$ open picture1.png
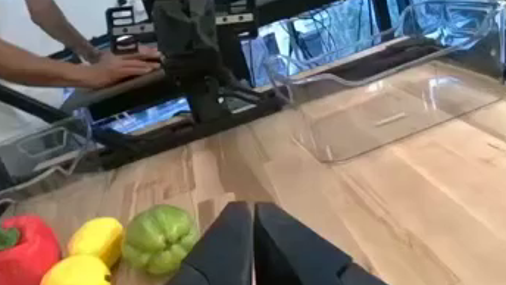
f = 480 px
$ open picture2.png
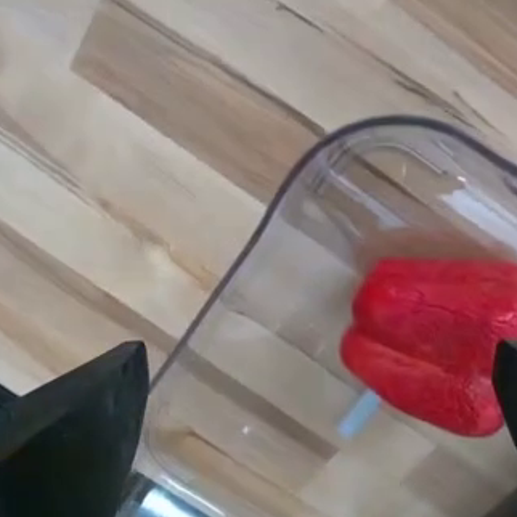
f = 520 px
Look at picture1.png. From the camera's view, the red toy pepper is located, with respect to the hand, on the left.
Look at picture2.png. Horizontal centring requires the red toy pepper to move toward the left.
